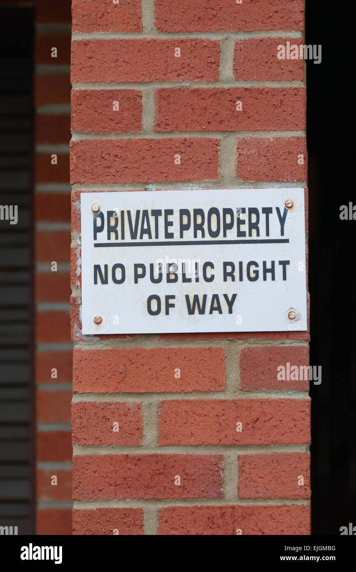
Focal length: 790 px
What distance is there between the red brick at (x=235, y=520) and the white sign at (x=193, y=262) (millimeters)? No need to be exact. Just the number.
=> 371
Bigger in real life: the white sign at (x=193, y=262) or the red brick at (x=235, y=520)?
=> white sign
